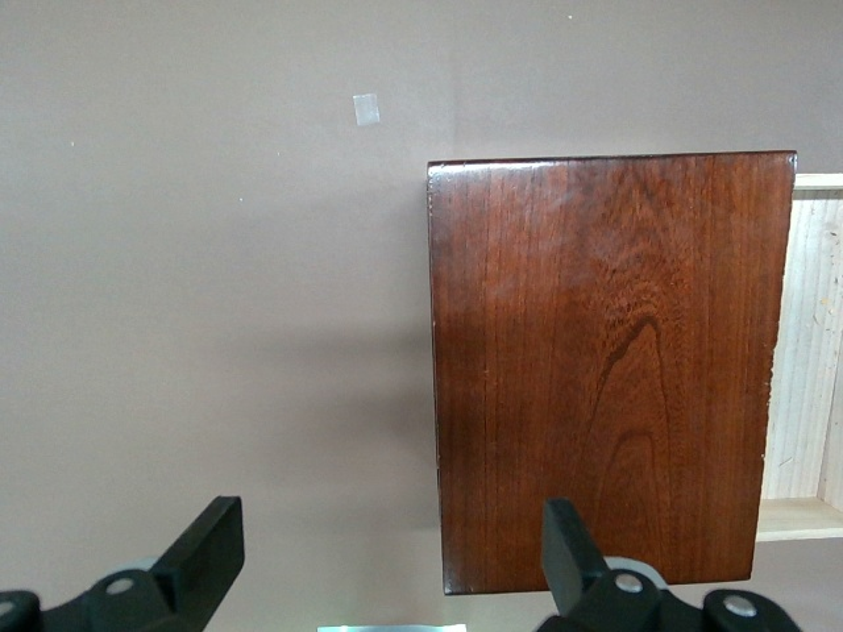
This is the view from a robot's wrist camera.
Operator: How big is the sideways gap from the hand to the dark-brown wooden box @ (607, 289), and which way? Answer in centimetres. Count right as positive.
Robot: 14.1
Operator: How far forward until the jaws are level with the dark-brown wooden box? Answer in centimetres.
Robot: 21.0
Operator: Please report the up or down distance, in the wrist camera image, between the gripper's pointing line and the dark-brown wooden box. Answer in centimetres. Use signs: + is up.
Robot: 6.8
